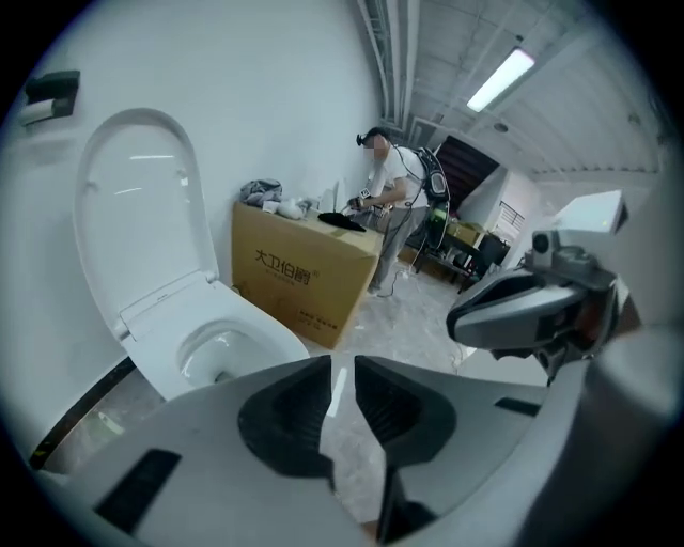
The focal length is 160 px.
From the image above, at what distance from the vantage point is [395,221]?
4.409 feet

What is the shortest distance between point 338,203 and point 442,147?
3132 mm

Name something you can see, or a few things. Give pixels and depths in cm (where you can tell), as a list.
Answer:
- person (389,202)
- raised seat (140,213)
- bowl (220,347): 50.2 cm

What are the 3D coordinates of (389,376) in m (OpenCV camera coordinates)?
(0.024, 0.052, 0.073)

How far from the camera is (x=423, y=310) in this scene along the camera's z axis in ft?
6.031

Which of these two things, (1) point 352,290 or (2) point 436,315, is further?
(2) point 436,315

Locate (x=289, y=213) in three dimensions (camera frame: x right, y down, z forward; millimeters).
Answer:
(-280, -325, 797)

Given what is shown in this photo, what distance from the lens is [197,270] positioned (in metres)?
0.470

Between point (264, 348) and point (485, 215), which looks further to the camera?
point (485, 215)

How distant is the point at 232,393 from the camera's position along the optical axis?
0.055 metres

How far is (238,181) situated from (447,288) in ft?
11.288

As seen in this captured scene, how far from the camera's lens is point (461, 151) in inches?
105.76

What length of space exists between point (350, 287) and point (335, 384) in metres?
0.559

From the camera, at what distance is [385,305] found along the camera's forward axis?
1.679 meters

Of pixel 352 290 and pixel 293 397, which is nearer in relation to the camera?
pixel 293 397

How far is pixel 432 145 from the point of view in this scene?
320.4cm

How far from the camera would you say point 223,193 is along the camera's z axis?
703 millimetres

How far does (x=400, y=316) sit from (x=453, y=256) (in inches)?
107.48
